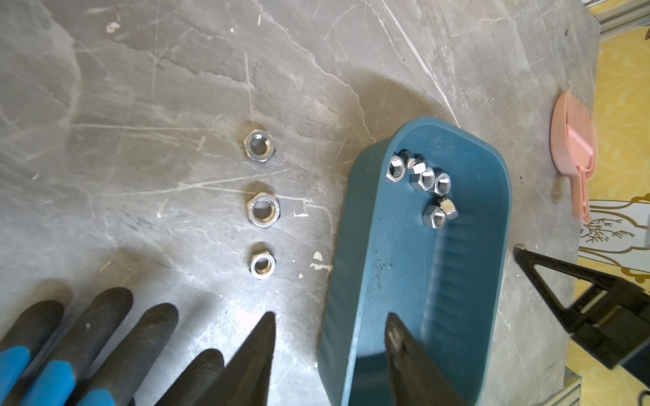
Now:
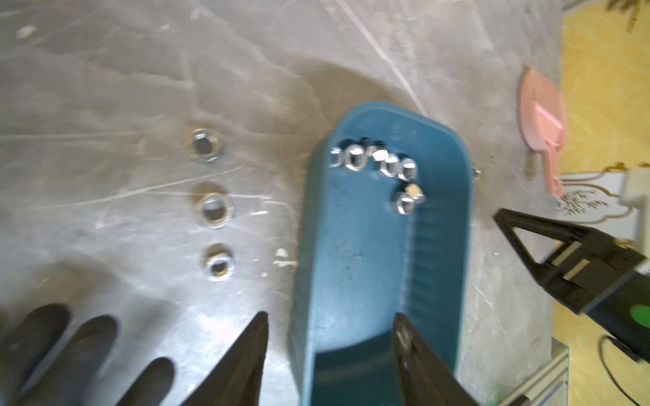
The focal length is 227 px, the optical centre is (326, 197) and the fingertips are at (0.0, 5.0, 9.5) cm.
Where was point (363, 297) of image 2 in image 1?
[390, 306]
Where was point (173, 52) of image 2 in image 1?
[237, 54]
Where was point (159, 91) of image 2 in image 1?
[221, 91]
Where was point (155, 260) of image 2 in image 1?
[205, 252]
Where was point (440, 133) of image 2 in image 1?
[485, 152]
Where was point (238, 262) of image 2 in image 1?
[278, 262]
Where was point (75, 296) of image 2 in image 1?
[133, 281]
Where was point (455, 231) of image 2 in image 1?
[487, 251]
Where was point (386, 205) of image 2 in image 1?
[417, 217]
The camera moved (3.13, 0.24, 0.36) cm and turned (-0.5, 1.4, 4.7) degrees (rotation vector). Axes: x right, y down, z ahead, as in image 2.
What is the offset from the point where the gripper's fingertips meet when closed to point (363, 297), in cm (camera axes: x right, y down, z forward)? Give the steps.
In image 1: (390, 306)
Lens distortion: small
Corrected for the turn = (390, 306) rotated by (0.5, -1.4, -4.7) degrees = (392, 298)
Shift in x = 392 - 363 = 29 px
Pixels from centre = 392 - 326 = 66 px
Depth = (focal length * move right - pixels from centre * move ahead) / shift = (227 * 3.13 - 66 * 0.36) / 29 = (710.51 - 23.76) / 29 = 686.75 / 29 = 23.7 cm
Right of the camera ≈ 3.9 cm
Down from the camera ≈ 9.8 cm
Offset = (right, down, depth) - fingertips = (3.9, 9.8, 23.7) - (0.0, 5.0, 9.5) = (3.9, 4.8, 14.2) cm
Between the fingers? no
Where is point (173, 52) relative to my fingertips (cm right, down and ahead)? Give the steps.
In image 1: (237, 54)
Lens distortion: small
Corrected for the turn = (237, 54) rotated by (0.5, -1.4, -4.7) degrees = (218, 58)
Shift in x = 218 - 173 = 45 px
Pixels from centre = 218 - 326 = -108 px
Depth = (focal length * move right - pixels from centre * move ahead) / shift = (227 * 3.13 - (-108) * 0.36) / 45 = (710.51 - (-38.88)) / 45 = 749.39 / 45 = 16.7 cm
Right of the camera ≈ -11.3 cm
Down from the camera ≈ -10.0 cm
Offset = (right, down, depth) - fingertips = (-11.3, -10.0, 16.7) - (0.0, 5.0, 9.5) = (-11.3, -15.0, 7.2) cm
Between the fingers? no
